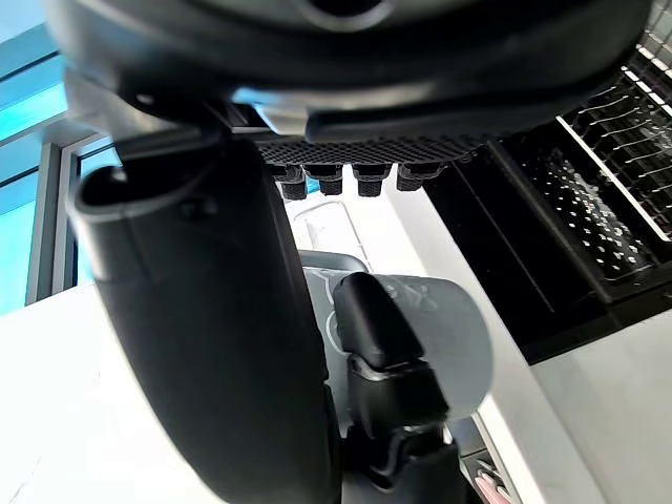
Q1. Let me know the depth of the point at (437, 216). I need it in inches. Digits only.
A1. 12.5

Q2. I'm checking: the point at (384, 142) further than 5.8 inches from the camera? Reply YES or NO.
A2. NO

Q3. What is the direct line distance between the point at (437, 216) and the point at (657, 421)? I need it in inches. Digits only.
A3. 9.4

